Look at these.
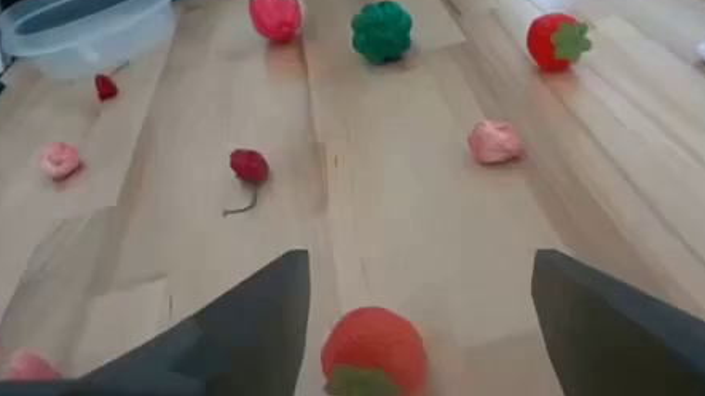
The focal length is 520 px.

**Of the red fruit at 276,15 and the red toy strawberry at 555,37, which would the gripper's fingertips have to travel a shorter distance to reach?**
The red toy strawberry.

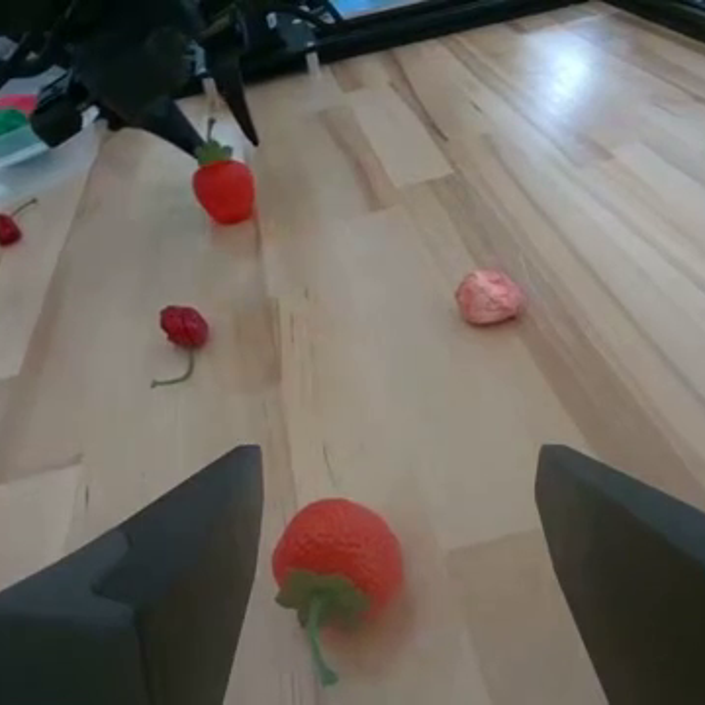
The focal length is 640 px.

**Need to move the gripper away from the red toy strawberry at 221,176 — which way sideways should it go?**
Right.

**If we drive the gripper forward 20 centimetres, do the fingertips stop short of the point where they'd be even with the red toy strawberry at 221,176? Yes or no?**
Yes.

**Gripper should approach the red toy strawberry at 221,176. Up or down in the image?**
Up.

